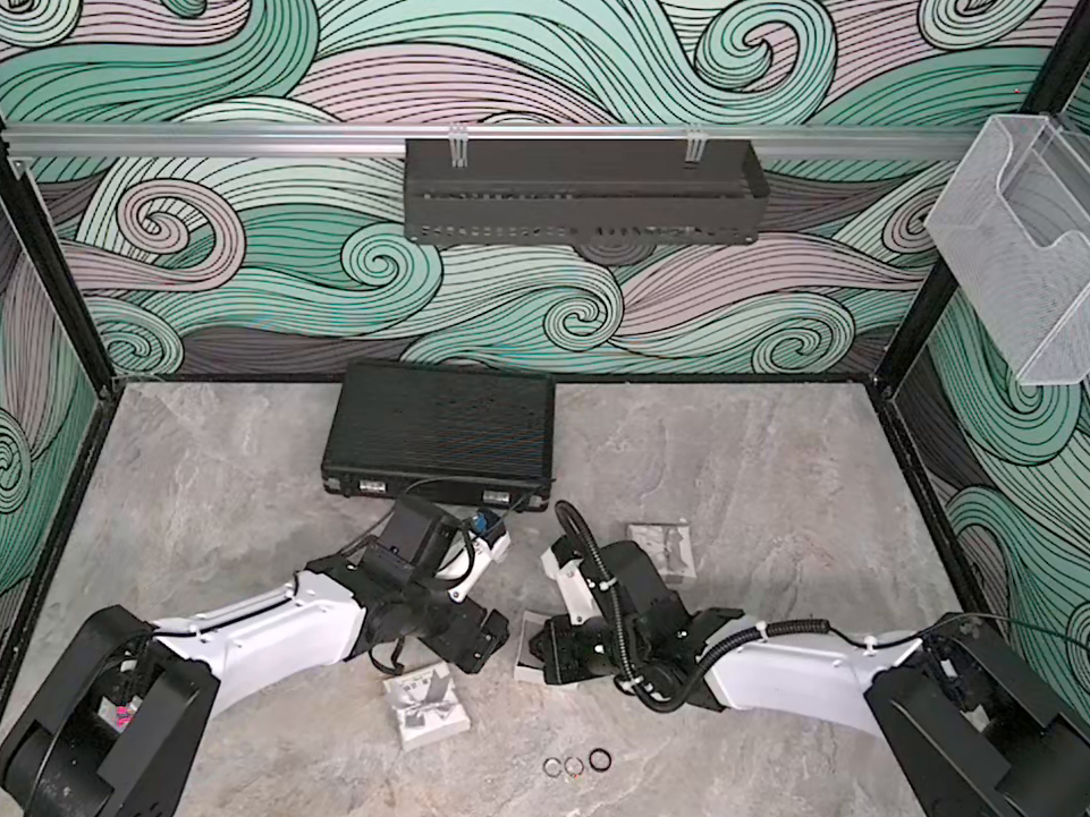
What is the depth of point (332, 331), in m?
1.217
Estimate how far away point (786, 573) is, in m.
1.021
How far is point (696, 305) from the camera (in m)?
1.194
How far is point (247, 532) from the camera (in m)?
1.061
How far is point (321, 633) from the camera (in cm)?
60.6
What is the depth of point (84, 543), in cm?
105.7
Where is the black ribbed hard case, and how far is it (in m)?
(488, 414), 1.110 m
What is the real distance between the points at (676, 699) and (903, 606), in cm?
48.3
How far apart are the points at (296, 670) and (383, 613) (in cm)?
9.5
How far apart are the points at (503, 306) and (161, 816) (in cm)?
85.8
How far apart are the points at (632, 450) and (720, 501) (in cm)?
13.9
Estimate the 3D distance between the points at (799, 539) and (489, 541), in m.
0.471
